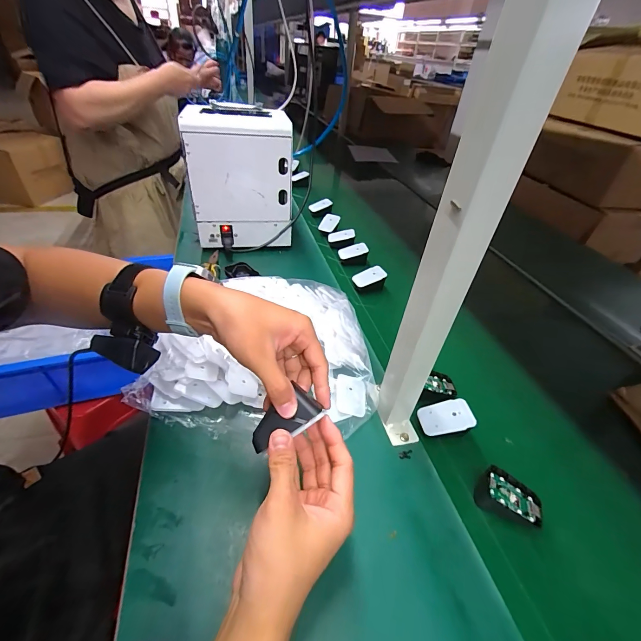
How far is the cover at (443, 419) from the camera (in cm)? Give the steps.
Edges: (420, 426), (471, 411)
Actual size ≈ 7.3 cm
Apparent size = √((471 − 420)² + (426 − 411)²) = 53 px
Focal length ≈ 330 px
Distance = focal length × actual size / apparent size = 330 × 7.3 / 53 = 45.5 cm
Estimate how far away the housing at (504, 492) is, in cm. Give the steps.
Edges: (475, 485), (542, 519)
Actual size ≈ 8.8 cm
Apparent size = √((542 − 475)² + (519 − 485)²) = 75 px
Distance = focal length × actual size / apparent size = 330 × 8.8 / 75 = 38.7 cm
